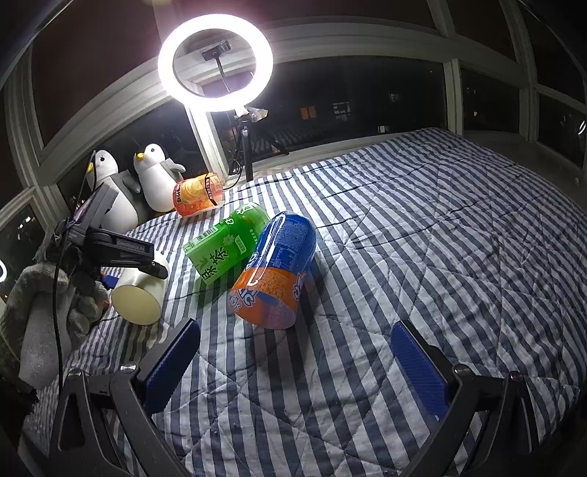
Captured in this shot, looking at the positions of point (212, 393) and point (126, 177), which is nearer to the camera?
point (212, 393)

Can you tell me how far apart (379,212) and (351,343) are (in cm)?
21.7

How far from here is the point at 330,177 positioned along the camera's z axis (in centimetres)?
46.4

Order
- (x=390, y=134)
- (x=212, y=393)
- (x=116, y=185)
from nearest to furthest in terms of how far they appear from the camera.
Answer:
(x=212, y=393), (x=116, y=185), (x=390, y=134)

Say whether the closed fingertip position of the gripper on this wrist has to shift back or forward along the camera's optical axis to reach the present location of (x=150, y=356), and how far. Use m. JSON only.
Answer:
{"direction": "back", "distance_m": 0.056}

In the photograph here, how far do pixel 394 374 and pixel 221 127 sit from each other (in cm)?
67.2

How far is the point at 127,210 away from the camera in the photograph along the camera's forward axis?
517 millimetres

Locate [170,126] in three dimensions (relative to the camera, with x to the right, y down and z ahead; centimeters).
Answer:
(-37.3, -38.3, 52.2)

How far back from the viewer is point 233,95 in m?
0.41

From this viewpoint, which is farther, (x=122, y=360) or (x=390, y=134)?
(x=390, y=134)

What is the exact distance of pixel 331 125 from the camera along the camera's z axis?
24.45 inches

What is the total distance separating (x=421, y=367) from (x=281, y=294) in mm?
130

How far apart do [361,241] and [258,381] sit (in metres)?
0.21

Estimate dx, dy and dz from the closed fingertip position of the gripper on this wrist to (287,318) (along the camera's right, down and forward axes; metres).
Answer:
(-0.007, 0.022, 0.071)

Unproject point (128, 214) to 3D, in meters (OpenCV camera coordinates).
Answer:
(-0.482, -0.115, 0.523)

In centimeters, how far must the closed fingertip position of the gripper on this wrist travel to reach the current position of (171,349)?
7.3

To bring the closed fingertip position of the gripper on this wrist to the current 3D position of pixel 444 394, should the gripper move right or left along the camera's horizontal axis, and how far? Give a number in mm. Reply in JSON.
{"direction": "right", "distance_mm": 51}

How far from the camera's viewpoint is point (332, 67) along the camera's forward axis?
0.50m

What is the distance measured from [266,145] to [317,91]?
0.23 meters

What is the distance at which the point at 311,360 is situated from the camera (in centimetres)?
18.6

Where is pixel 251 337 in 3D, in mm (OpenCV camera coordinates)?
(-44, 85, 218)

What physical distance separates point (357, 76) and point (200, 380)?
2.655 feet

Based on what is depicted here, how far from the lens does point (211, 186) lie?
42.5 cm

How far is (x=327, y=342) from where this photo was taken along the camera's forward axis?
0.641 ft

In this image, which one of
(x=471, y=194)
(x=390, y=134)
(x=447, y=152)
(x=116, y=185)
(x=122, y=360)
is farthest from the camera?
(x=390, y=134)

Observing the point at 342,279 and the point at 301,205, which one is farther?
the point at 301,205

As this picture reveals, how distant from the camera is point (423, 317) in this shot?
186 mm
